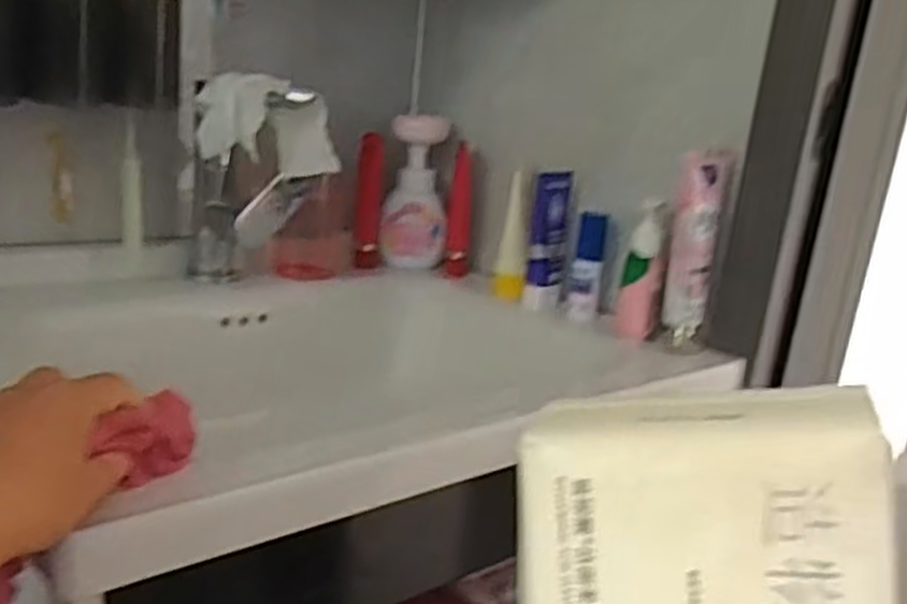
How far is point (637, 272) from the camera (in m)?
0.78
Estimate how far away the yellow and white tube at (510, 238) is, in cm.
90.5
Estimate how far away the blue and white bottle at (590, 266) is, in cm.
86.0
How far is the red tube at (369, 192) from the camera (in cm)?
101.0
